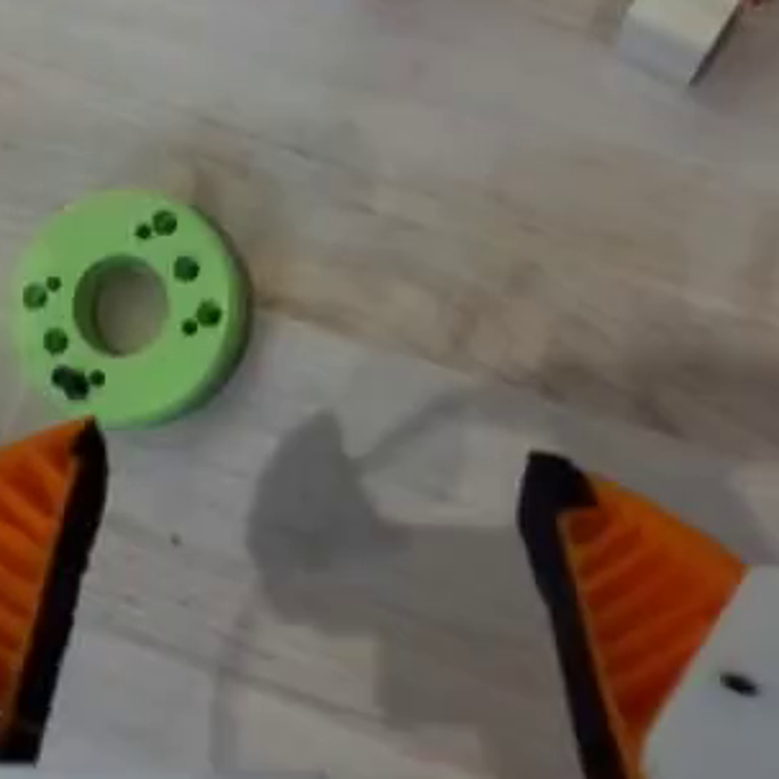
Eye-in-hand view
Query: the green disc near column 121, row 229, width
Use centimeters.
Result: 9.0 centimetres
